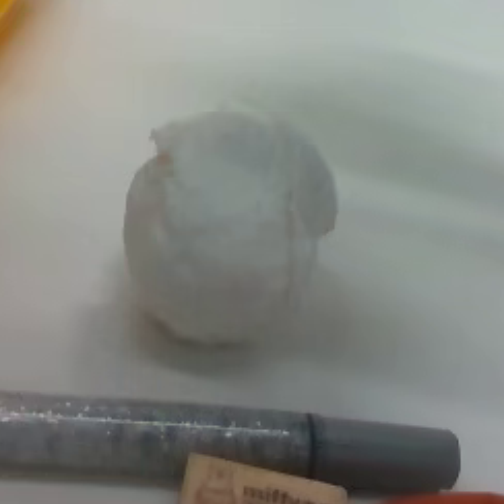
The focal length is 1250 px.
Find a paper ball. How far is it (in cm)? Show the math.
Pixel: (228, 219)
Edges: (175, 336), (270, 118)
Size in pixels = √((270 − 175)² + (336 − 118)²) = 238 px
True size ≈ 5.5 cm
Depth = focal length × true size / size in pixels = 1250 × 5.5 / 238 = 28.9 cm
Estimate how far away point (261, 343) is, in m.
0.30
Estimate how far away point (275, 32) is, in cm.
46.8
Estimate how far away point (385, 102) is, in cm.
43.5
